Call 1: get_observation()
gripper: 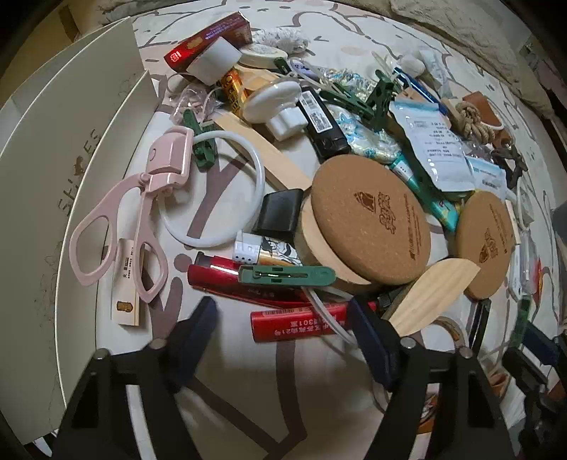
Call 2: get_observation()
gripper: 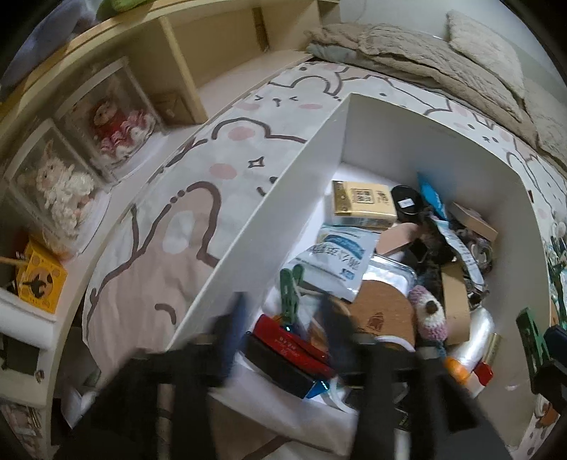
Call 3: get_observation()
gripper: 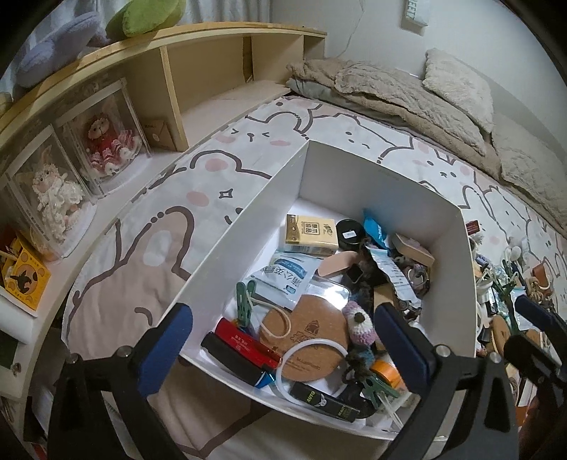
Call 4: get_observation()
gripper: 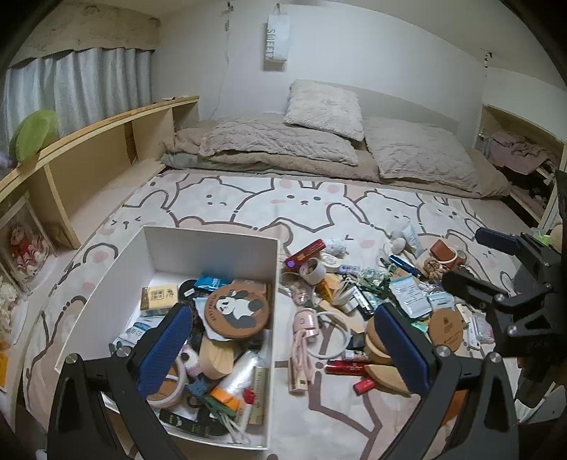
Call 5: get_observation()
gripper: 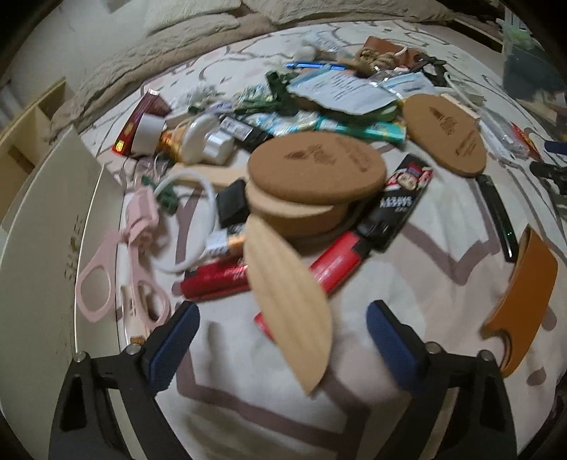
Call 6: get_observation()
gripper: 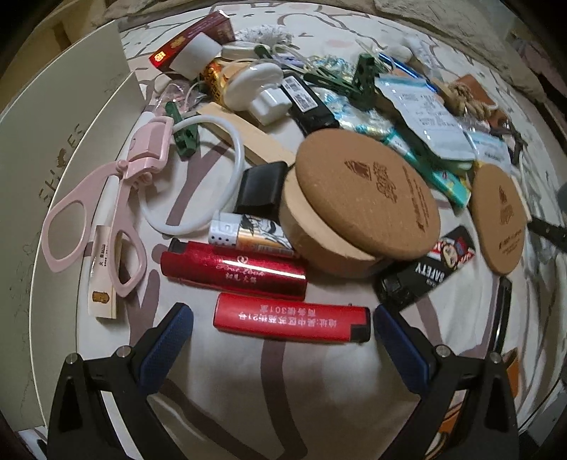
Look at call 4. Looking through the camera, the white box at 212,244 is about 37.4cm away.
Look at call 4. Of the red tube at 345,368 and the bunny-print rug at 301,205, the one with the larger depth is the bunny-print rug.
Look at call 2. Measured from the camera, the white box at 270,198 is 13.1cm away.
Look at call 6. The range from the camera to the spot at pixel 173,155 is 14.6cm.
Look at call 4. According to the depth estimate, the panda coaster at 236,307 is 31.4cm from the camera.
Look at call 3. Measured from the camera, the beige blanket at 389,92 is 57.8cm away.
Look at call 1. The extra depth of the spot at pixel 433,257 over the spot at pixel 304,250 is 2.4cm.
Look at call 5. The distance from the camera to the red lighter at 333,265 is 12.0cm.
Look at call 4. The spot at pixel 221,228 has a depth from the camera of 57.3cm.
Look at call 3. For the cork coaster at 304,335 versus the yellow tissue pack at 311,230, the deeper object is the yellow tissue pack.
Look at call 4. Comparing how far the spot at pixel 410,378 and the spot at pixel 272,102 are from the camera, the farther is the spot at pixel 272,102.
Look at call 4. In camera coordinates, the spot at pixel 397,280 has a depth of 40.7cm.
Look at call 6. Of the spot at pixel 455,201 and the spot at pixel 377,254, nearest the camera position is the spot at pixel 377,254.
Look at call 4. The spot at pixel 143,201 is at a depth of 61.9cm.
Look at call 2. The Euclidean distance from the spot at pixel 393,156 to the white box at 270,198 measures 22.0cm.
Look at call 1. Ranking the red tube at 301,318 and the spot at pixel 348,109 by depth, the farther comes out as the spot at pixel 348,109.
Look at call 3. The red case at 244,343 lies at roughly 20.8cm from the camera.
